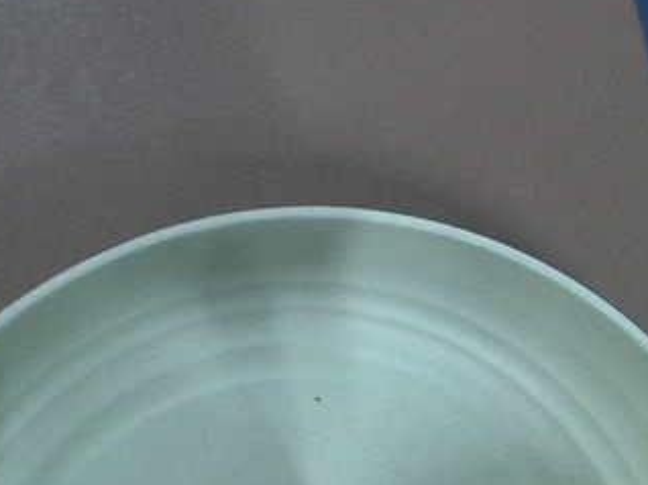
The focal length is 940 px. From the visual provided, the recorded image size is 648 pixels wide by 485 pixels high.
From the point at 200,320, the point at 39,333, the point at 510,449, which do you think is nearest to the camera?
the point at 39,333

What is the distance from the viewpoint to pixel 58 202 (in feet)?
0.741

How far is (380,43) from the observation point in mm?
249

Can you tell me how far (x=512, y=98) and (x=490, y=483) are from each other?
0.327 ft

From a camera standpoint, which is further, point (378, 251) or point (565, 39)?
point (565, 39)

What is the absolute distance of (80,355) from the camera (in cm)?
21.0

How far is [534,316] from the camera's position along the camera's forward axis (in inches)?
9.20

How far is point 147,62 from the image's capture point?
23.4 cm

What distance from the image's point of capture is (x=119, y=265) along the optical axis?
0.203 metres

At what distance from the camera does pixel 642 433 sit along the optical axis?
0.240 metres

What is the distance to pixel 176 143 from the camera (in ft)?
0.768

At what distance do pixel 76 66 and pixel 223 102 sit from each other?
0.038 metres

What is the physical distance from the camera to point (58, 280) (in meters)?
0.198

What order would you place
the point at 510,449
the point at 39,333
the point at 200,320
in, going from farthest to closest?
the point at 510,449 → the point at 200,320 → the point at 39,333

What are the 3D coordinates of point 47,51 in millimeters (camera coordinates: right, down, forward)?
(-68, -47, 228)

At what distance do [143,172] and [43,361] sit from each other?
0.055m

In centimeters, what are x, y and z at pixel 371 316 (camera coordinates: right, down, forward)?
(1.1, 1.8, 23.3)

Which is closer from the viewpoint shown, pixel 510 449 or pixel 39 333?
pixel 39 333

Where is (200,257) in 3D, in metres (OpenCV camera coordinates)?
(-0.028, 0.003, 0.213)

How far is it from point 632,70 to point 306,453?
0.135 metres

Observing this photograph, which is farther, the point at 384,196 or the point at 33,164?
the point at 384,196

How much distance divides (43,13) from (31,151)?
0.035m

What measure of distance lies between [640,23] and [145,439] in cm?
17.1
